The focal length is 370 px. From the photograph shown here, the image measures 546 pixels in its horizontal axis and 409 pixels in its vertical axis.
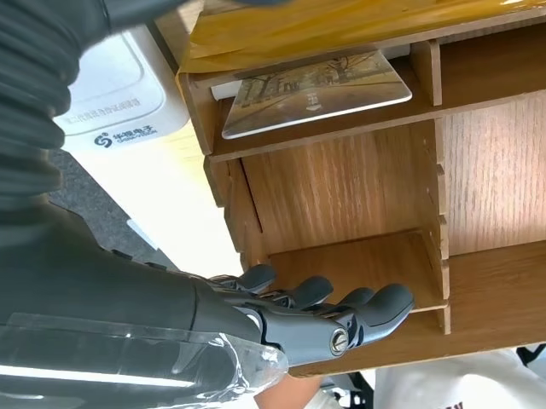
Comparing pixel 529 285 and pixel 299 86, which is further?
pixel 529 285

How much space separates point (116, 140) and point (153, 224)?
11.6 centimetres

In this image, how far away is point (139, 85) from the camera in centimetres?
19.2

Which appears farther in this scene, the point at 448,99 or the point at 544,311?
the point at 544,311

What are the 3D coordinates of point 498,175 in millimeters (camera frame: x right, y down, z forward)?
(131, -17, 203)

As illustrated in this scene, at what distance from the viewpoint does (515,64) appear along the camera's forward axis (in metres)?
0.152

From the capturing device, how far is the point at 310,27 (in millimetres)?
149

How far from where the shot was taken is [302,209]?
0.721 feet

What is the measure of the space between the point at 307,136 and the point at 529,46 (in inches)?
4.43

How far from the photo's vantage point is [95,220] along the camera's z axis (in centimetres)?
145.7

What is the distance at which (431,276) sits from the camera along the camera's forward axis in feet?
0.645

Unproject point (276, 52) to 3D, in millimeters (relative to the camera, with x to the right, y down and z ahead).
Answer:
(2, -60, 146)

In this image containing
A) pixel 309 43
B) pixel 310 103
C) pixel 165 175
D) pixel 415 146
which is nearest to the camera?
pixel 310 103

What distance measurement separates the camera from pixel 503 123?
18.9cm

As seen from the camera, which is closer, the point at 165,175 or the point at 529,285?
the point at 529,285

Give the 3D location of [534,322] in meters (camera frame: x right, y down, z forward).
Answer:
(0.145, 0.066, 0.189)

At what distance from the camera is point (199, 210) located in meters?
0.310

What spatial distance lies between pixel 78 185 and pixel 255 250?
4.246 ft

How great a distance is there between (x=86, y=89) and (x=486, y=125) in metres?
0.210

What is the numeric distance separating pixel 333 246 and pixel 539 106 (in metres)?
0.138

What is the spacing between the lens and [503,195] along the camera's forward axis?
20.8 cm

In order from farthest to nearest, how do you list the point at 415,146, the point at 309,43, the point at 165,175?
the point at 165,175 > the point at 415,146 > the point at 309,43

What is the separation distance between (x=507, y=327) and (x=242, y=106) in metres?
0.187
